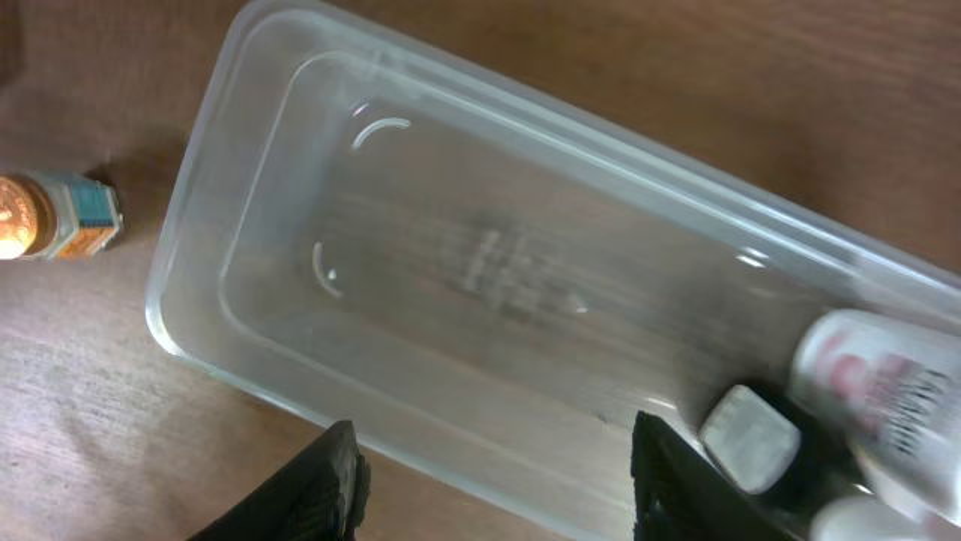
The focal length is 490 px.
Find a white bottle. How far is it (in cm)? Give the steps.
Pixel: (876, 377)
Opposite edges: (863, 454), (952, 337)
Apparent size = √((952 - 863)² + (454 - 337)²) = 147 px
Real size ≈ 5.6 cm
Distance = focal length × real size / apparent size = 490 × 5.6 / 147 = 18.7 cm
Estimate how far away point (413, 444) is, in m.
0.28
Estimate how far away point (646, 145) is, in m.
0.25
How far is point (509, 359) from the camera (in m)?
0.27
